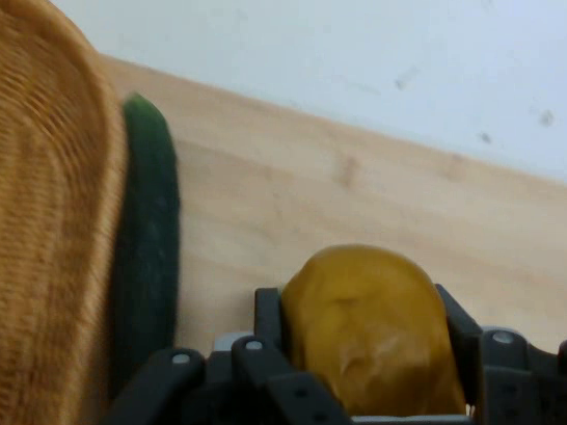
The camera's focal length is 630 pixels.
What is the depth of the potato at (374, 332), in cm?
16.1
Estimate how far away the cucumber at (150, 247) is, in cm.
34.5
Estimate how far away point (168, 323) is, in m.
0.335
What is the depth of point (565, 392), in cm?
13.7
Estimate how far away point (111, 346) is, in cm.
33.2
